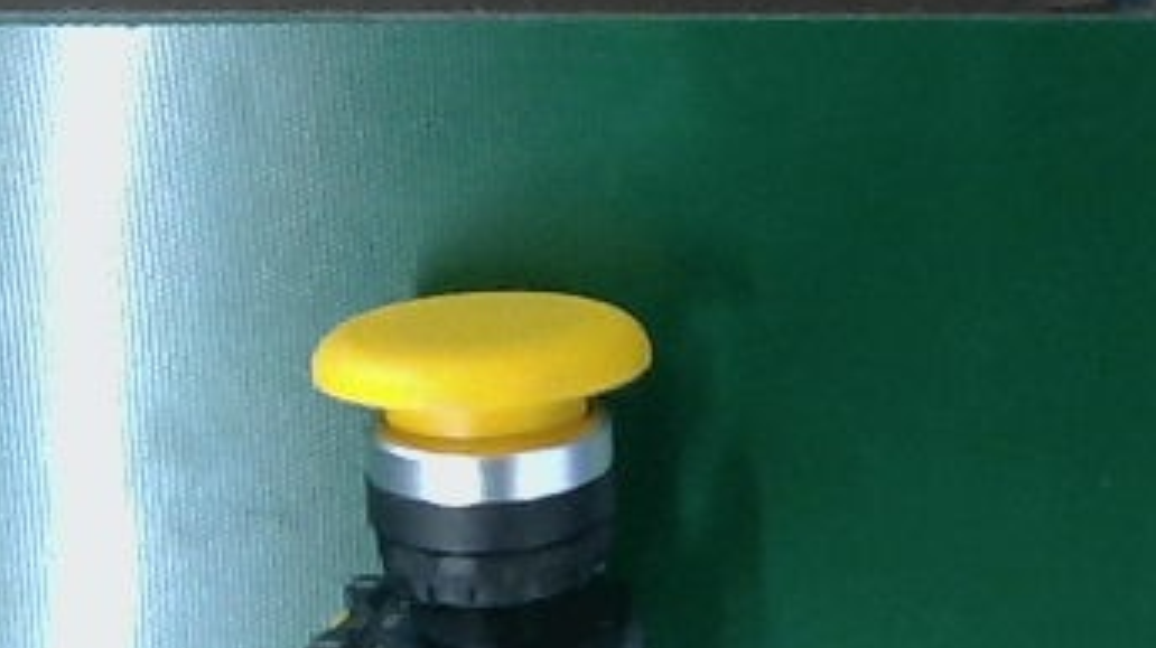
the yellow button z-depth: 167 mm
the yellow button length estimate: 37 mm
